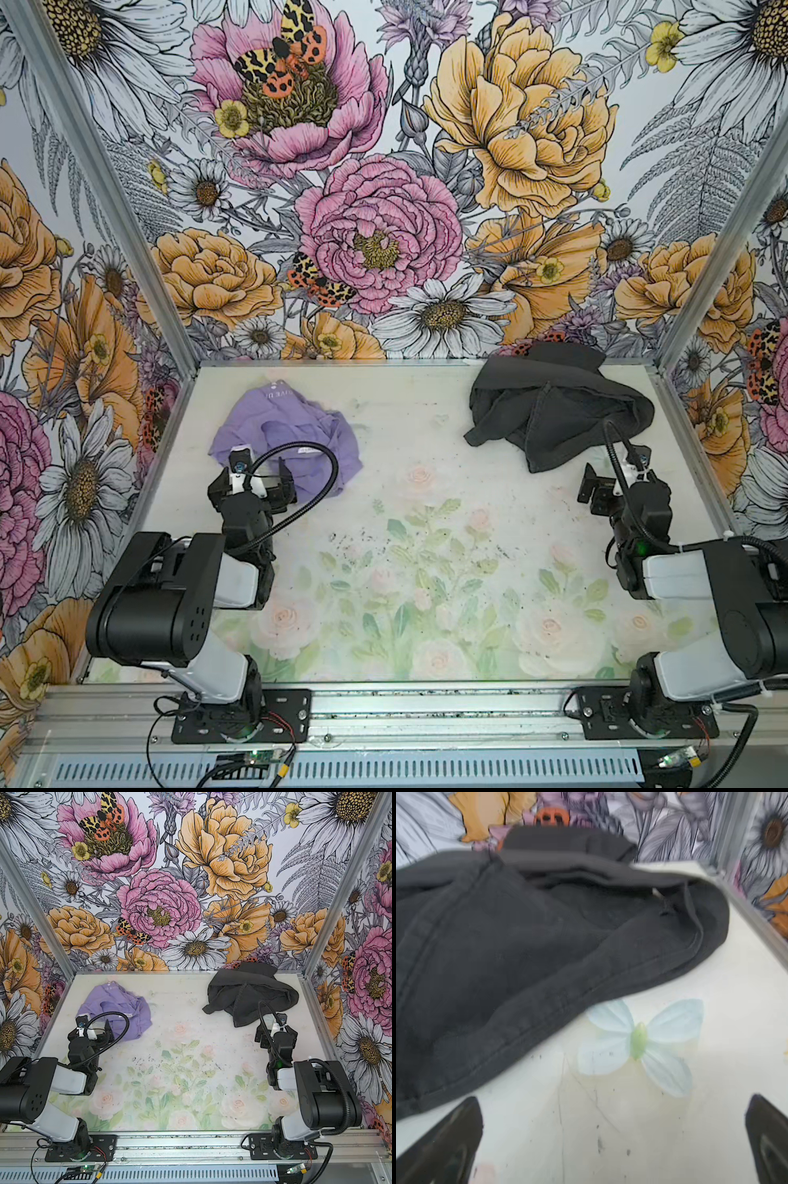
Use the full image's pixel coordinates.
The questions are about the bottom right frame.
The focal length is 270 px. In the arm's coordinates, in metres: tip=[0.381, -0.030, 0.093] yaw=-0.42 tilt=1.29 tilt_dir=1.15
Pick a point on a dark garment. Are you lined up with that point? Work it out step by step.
Dark garment: at (487, 938)
Where the gripper would land if it went straight down: (609, 1172)
Gap right in the picture ~ -0.098 m
Gap up in the picture ~ 0.133 m
Picture right, in the arm's axes = (cos(yaw), sin(yaw)) = (cos(-0.42), sin(-0.42)) = (0.913, -0.408)
Picture up, in the arm's axes = (-sin(yaw), cos(yaw)) = (0.408, 0.913)
Move = gap right * picture right + gap up * picture up = -0.098 * (0.913, -0.408) + 0.133 * (0.408, 0.913) = (-0.035, 0.161) m
Target = tip + move = (0.381, -0.030) + (-0.035, 0.161) = (0.346, 0.131) m
Length of the move = sqrt((-0.035)**2 + 0.161**2) = 0.165 m
Lined up (within 0.02 m)? 0.165 >= 0.02, so no
